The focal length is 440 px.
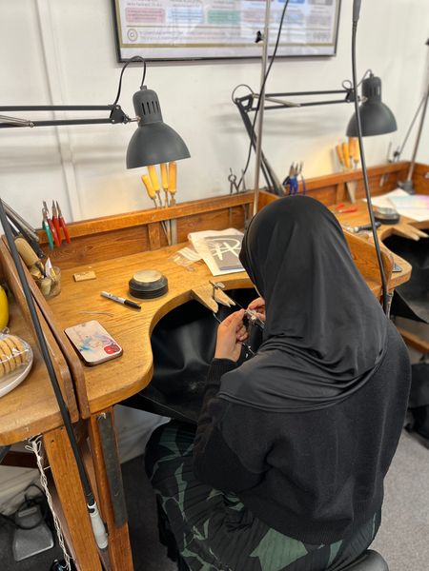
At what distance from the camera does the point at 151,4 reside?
4.36ft

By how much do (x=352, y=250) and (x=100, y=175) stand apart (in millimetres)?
842

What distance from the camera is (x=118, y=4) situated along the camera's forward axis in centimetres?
128

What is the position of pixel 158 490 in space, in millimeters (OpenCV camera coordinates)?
(-138, 510, 1095)

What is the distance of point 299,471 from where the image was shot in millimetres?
750

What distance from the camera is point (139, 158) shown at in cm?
110

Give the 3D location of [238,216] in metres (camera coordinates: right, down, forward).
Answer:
(0.09, -0.27, 1.72)

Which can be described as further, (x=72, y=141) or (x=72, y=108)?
(x=72, y=141)

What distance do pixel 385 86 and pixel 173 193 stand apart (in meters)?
1.22

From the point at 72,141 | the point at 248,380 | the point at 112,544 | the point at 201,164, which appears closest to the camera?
the point at 248,380

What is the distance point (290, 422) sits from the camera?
722mm

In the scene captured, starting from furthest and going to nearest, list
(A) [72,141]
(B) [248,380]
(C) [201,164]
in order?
1. (C) [201,164]
2. (A) [72,141]
3. (B) [248,380]

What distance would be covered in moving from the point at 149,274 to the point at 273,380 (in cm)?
65

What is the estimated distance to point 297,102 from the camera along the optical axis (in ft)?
5.85

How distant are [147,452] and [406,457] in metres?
1.11

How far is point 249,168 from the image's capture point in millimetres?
1761

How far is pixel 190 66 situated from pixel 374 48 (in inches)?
36.6

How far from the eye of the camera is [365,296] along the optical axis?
78cm

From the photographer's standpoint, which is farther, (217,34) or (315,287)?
(217,34)

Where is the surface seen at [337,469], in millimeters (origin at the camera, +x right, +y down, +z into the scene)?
(219, 330, 788)

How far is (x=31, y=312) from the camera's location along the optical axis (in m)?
0.73

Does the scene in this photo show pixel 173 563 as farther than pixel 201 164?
No

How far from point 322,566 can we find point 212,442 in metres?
0.37
